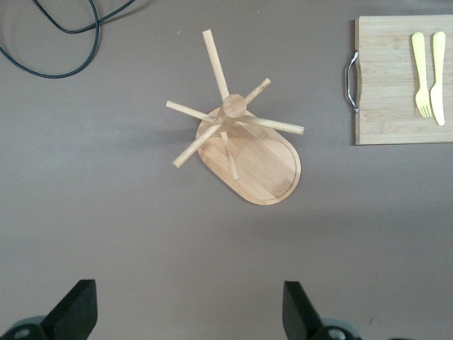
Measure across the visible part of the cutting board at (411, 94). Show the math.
Actual span ≈ 23.8 cm
Edges: (411, 16), (412, 143)
Span in pixels = sqrt((412 - 411)^2 + (143 - 16)^2) = 127 px
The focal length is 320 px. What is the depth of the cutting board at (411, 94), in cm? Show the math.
Distance from the camera = focal length * actual span / span in pixels = 320 * 23.8 / 127 = 60.0 cm
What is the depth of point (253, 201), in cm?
61.2
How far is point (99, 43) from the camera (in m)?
0.59
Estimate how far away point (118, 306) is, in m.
0.62
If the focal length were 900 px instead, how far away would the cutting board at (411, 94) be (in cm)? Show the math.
Distance from the camera = focal length * actual span / span in pixels = 900 * 23.8 / 127 = 168.7 cm
